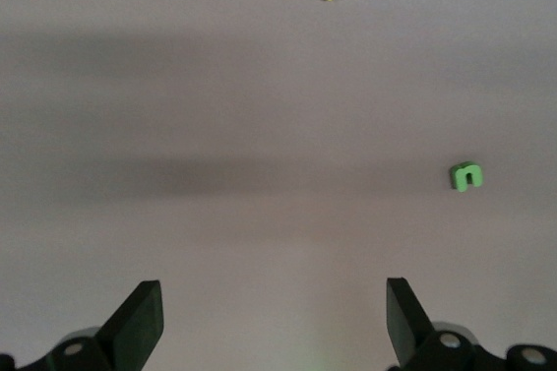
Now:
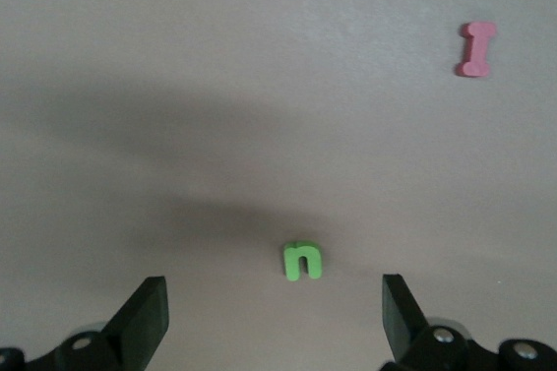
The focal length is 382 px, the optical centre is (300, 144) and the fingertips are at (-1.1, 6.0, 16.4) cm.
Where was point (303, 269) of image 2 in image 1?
[469, 181]
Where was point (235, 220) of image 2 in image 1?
[416, 159]
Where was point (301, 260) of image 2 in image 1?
[467, 176]
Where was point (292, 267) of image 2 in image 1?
[461, 182]
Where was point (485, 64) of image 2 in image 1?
out of view
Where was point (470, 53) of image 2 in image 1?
out of view
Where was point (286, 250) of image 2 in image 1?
[457, 171]
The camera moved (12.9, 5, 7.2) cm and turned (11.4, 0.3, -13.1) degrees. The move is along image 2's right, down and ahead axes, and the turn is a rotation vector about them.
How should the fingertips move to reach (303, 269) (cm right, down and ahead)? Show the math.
Match in image 1: (469, 181)
Lens distortion: small
With the camera's turn undone = (469, 181) rotated by (-11.4, -0.3, 13.1) degrees = (453, 299)
Shift in x = 453 − 303 = 150 px
Pixels from centre = 453 − 300 = 153 px
Depth = (focal length × move right − pixels from centre × move ahead) ÷ shift = (382 × 12.9 − 153 × 7.2) ÷ 150 = (4927.8 − 1101.6) ÷ 150 = 3826.2 ÷ 150 = 25.5 cm
Right of the camera = (x − centre x) × depth ÷ focal length = (303 − 300) × 25.5 ÷ 382 = 0.2 cm
Down from the camera = (y − centre y) × depth ÷ focal length = (269 − 144) × 25.5 ÷ 382 = 8.3 cm
Offset = (right, down, depth) − fingertips = (0.2, 8.3, 25.5) − (-1.1, 6.0, 16.4) = (1.3, 2.3, 9.1) cm
Between the fingers? no
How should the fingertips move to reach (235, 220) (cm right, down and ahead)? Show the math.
Match in image 1: (416, 159)
Lens distortion: small
With the camera's turn undone = (416, 159) rotated by (-11.4, -0.3, 13.1) degrees = (402, 263)
Shift in x = 402 − 235 = 167 px
Pixels from centre = 402 − 300 = 102 px
Depth = (focal length × move right − pixels from centre × move ahead) ÷ shift = (382 × 12.9 − 102 × 7.2) ÷ 167 = (4927.8 − 734.4) ÷ 167 = 4193.4 ÷ 167 = 25.1 cm
Right of the camera = (x − centre x) × depth ÷ focal length = (235 − 300) × 25.1 ÷ 382 = -4.3 cm
Down from the camera = (y − centre y) × depth ÷ focal length = (220 − 144) × 25.1 ÷ 382 = 5.0 cm
Offset = (right, down, depth) − fingertips = (-4.3, 5.0, 25.1) − (-1.1, 6.0, 16.4) = (-3.2, -1.0, 8.7) cm
Between the fingers? no
